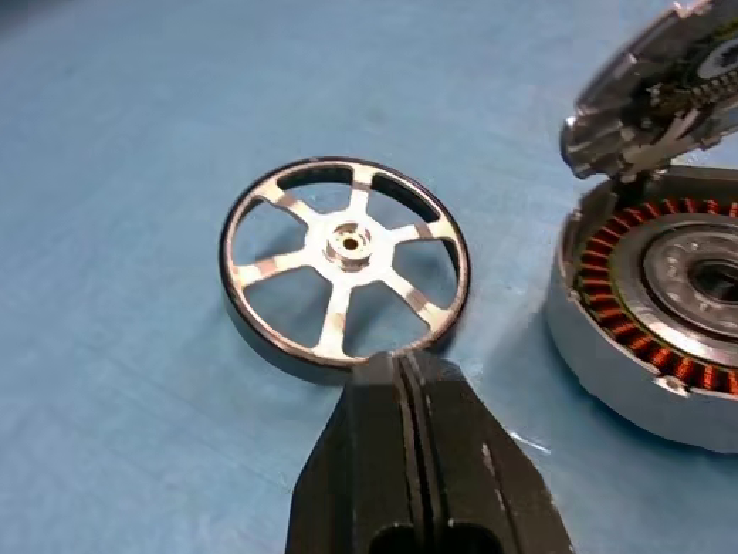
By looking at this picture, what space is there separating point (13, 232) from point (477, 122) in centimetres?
21.8

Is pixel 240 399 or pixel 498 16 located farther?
pixel 498 16

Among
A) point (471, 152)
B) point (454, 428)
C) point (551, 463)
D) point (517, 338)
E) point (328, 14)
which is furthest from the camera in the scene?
point (328, 14)

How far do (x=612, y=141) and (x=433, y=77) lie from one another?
0.155m

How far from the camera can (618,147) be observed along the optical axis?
0.168 meters

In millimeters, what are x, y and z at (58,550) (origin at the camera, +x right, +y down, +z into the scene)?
(-87, 77, 150)

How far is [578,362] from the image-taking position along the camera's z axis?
16.5cm

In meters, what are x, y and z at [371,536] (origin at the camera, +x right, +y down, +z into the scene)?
(0.000, 0.028, 0.059)

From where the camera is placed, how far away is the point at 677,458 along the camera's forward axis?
6.26 inches

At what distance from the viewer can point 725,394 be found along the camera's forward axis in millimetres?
137

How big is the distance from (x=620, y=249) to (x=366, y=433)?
134 mm

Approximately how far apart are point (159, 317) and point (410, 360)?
5.61 inches

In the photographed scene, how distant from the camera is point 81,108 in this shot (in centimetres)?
31.0

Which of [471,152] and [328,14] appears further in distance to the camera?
[328,14]

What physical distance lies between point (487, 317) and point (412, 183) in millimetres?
56

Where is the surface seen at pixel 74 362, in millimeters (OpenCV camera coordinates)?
(-104, 31, 192)

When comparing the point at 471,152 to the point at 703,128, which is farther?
the point at 471,152

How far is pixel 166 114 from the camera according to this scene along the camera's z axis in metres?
0.299

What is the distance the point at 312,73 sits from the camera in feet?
1.031

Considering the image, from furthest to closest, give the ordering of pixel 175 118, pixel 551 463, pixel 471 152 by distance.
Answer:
1. pixel 175 118
2. pixel 471 152
3. pixel 551 463

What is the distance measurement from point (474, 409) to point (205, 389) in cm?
12.7

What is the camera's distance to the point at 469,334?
19.3 centimetres

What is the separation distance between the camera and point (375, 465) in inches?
2.66
